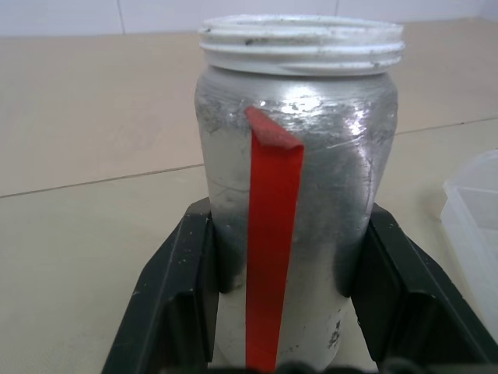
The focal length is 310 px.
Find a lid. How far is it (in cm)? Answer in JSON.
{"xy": [261, 43], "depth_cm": 5.5}
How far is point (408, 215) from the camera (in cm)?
16.1
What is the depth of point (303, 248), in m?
0.06
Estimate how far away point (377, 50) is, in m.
0.06
